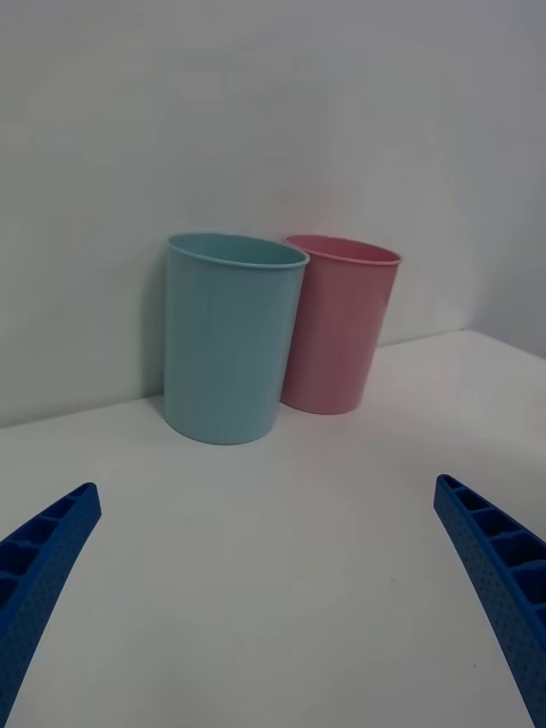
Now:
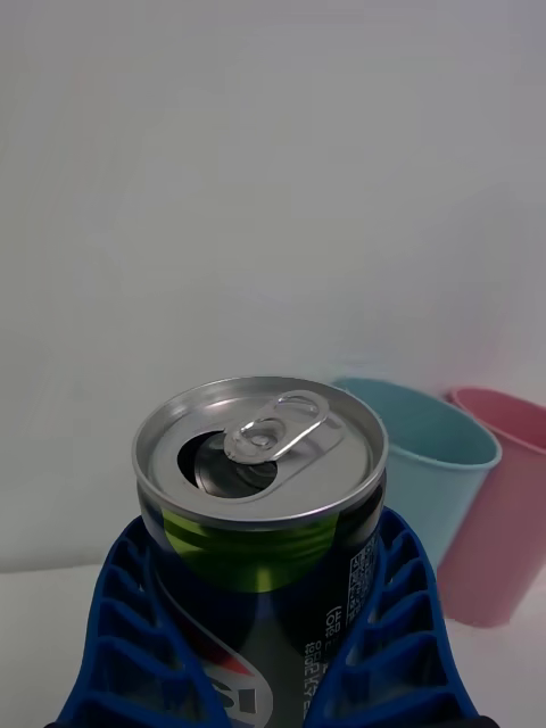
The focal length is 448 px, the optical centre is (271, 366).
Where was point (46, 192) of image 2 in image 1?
out of view
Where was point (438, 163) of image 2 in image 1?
[223, 29]
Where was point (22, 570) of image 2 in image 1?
out of view
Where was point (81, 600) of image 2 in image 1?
out of view
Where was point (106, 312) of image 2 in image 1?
out of view
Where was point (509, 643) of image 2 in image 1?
[358, 416]
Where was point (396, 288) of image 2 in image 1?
[215, 149]
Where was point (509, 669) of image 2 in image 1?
[356, 429]
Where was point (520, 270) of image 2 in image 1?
[320, 124]
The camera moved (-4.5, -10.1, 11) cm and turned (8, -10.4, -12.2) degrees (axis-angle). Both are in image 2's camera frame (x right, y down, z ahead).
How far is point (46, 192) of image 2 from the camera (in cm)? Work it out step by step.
Match in image 1: out of view, so can't triangulate
Estimated depth: about 31.2 cm
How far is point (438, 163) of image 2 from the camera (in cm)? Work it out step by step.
Match in image 1: (223, 29)
Lens distortion: small
With the camera's turn undone = (223, 29) rotated by (-8, 10.4, 12.2) degrees = (365, 121)
Disparity in x = 365 - 438 = -73 px
Pixels from centre = 365 - 271 = 94 px
Depth = (focal length * move right - pixels from centre * move ahead) / disparity = (448 * (-4.5) - 94 * 11) / (-73) = (-2016 - 1034) / (-73) = -3050 / (-73) = 41.8 cm
